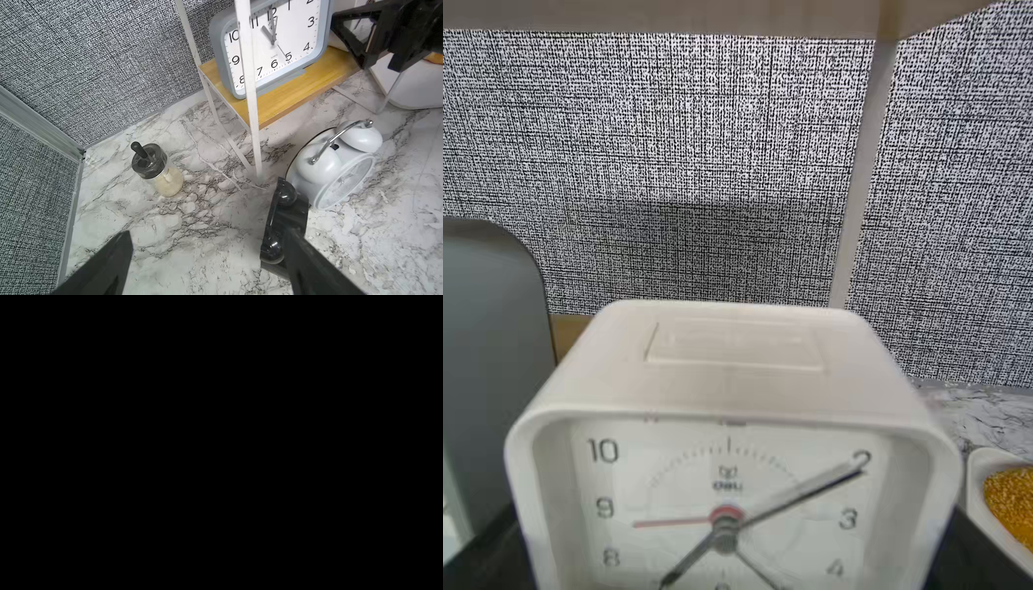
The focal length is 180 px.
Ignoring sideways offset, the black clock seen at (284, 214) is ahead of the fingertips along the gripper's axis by 8.6 cm.
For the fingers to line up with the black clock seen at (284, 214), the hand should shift 9.4 cm to the right.
